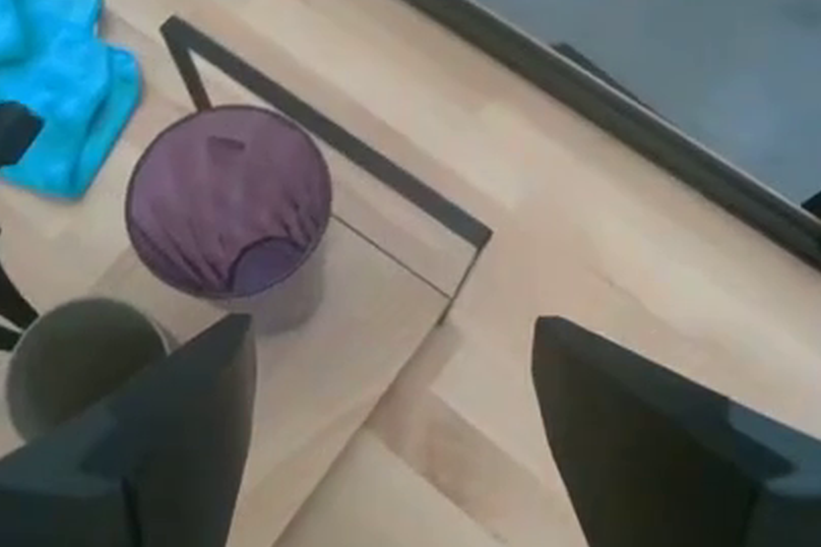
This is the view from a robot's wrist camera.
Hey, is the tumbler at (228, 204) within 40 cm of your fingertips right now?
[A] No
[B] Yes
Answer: B
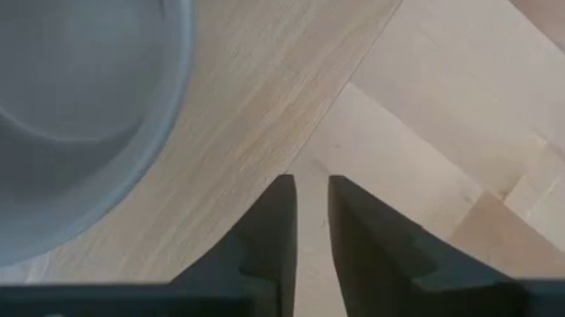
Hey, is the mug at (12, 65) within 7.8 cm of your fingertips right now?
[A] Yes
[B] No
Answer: B
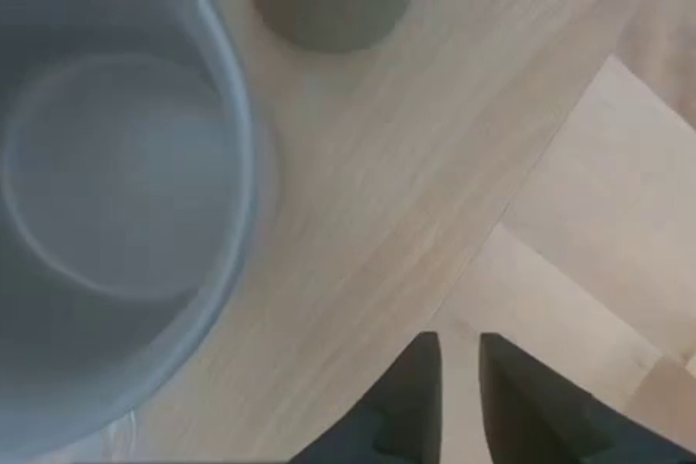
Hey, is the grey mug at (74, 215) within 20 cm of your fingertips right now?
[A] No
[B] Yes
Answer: B
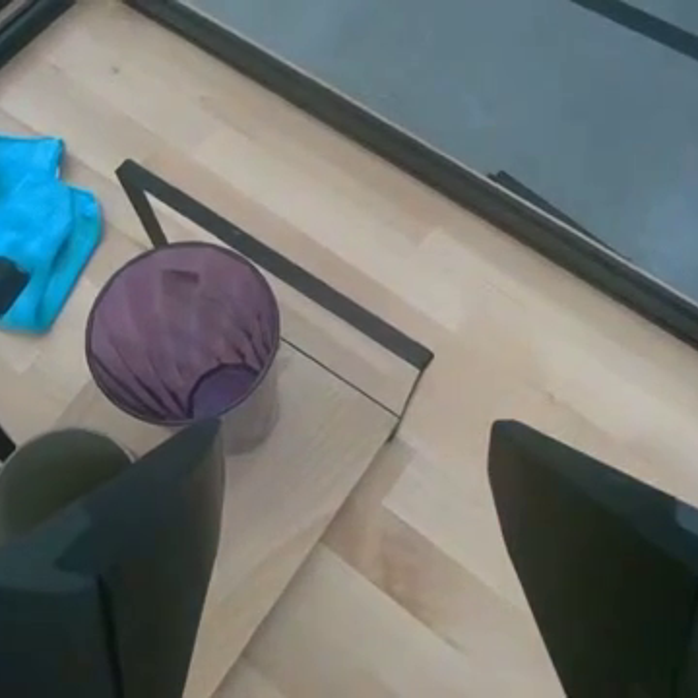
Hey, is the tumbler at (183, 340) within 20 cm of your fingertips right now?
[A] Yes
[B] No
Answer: B
